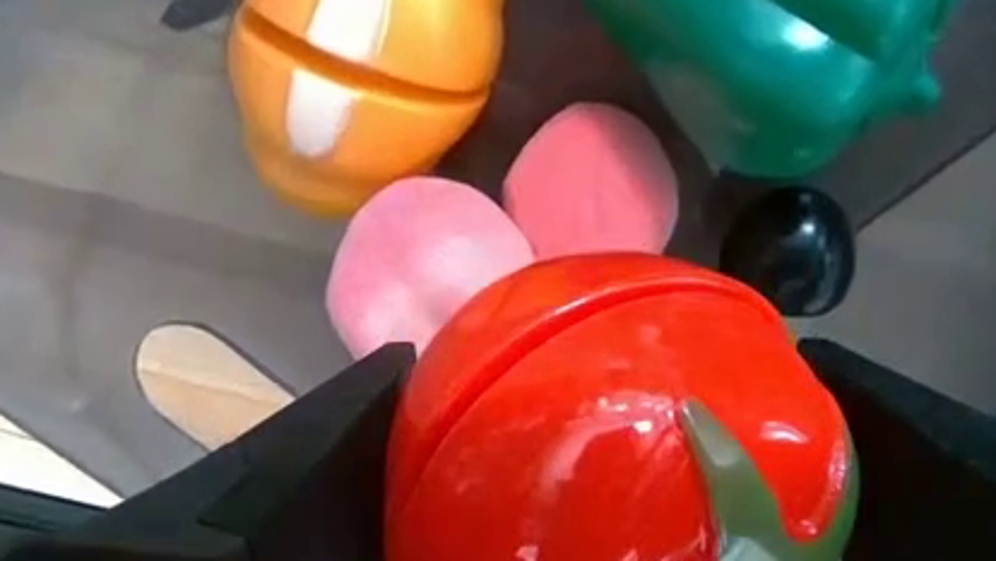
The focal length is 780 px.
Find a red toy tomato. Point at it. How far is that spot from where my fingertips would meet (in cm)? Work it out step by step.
Where the fingertips would meet: pixel (617, 372), depth ≈ 10.9 cm
Red toy tomato: pixel (626, 477), depth ≈ 7.2 cm
Forward = object depth - fingertip depth = 7.2 - 10.9 = -3.7 cm
Right of the fingertips ≈ -0.3 cm
Down from the fingertips ≈ 0.4 cm
Straight-line distance = √(forward² + right² + down²) = √((-3.7)² + (-0.3)² + 0.4²) = 3.7 cm
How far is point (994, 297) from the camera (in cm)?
17.0
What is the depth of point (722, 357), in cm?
7.8
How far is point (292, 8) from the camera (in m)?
0.116
